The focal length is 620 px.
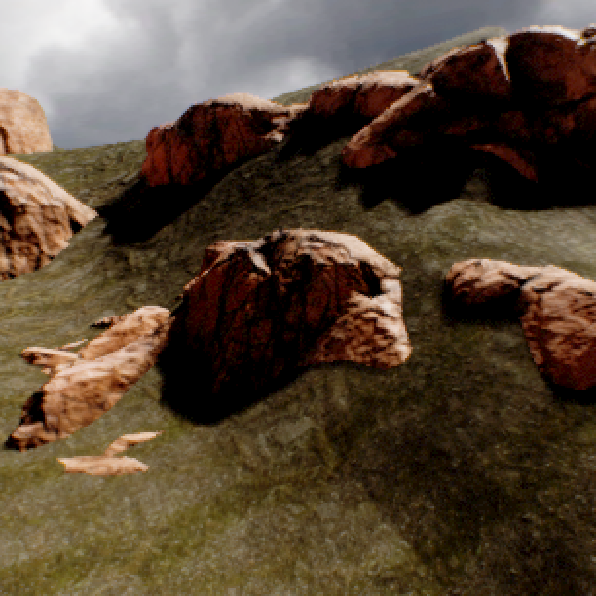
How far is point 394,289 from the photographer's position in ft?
52.0

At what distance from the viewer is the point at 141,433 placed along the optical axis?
14.3 metres

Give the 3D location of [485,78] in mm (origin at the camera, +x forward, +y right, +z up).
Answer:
(21078, 6242, 7318)

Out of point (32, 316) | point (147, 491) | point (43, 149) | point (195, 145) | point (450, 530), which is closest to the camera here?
point (450, 530)

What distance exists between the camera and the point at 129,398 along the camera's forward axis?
51.7 feet

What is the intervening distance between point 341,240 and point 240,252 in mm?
2804

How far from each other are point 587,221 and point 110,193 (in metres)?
23.2

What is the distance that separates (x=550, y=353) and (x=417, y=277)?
4.22 meters

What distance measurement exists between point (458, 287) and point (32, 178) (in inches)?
762

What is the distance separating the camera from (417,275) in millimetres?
15928

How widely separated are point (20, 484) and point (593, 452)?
1121 centimetres

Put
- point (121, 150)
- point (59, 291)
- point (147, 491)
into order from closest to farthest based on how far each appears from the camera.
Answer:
point (147, 491) → point (59, 291) → point (121, 150)

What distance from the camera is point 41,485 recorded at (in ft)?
42.3

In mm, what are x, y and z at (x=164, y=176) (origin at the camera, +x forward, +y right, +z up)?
(28799, -6221, 5627)

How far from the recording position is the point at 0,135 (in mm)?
53959

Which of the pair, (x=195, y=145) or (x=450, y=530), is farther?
(x=195, y=145)

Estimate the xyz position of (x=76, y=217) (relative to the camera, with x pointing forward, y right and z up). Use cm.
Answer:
(2766, -991, 360)

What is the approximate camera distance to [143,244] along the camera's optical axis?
964 inches

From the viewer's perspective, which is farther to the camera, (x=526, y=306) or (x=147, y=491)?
(x=526, y=306)

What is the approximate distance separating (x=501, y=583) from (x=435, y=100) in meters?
15.9

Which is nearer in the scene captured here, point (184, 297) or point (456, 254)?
point (456, 254)

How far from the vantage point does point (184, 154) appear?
2765cm

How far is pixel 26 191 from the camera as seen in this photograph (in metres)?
25.4
